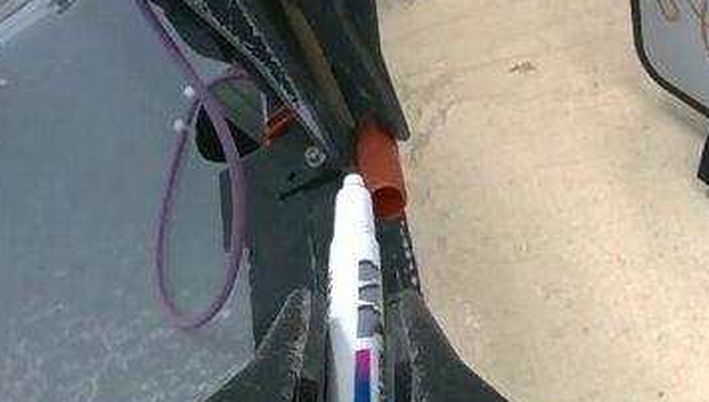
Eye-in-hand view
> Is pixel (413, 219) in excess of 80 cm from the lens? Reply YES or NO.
NO.
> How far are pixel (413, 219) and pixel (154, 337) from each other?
19.3 cm.
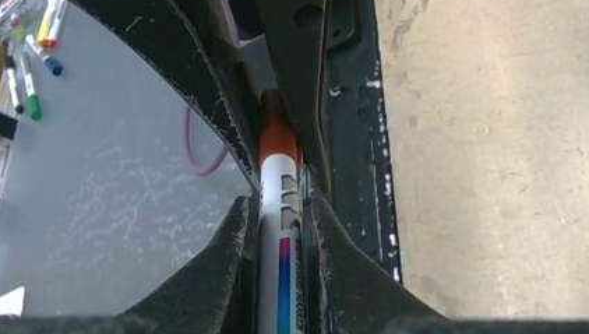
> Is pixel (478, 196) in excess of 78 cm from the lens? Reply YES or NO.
NO.
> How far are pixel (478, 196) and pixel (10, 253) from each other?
50.5 cm.
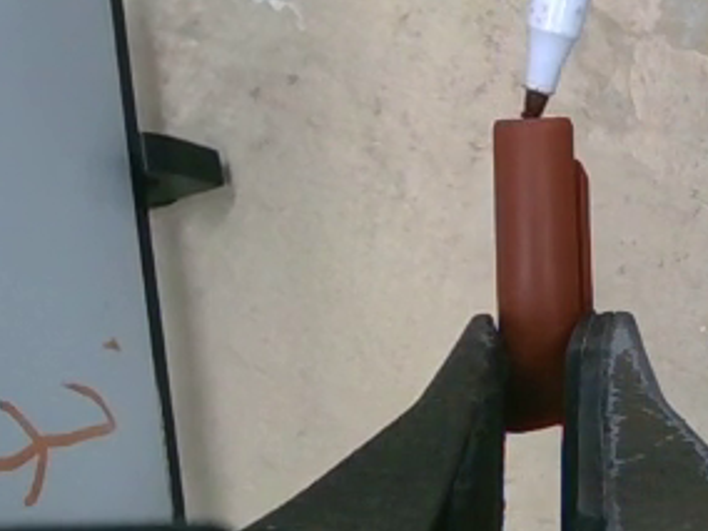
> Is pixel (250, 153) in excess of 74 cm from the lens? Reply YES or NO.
NO.
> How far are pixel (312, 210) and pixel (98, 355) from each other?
8.4 cm.
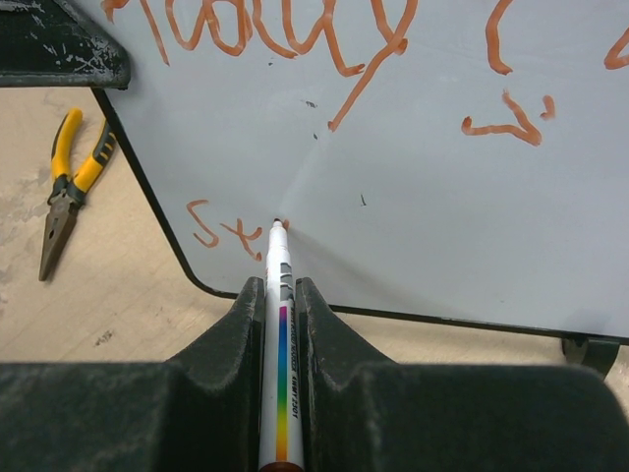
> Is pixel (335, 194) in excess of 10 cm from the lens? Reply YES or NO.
YES.
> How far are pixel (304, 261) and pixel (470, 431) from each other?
19.3 cm.
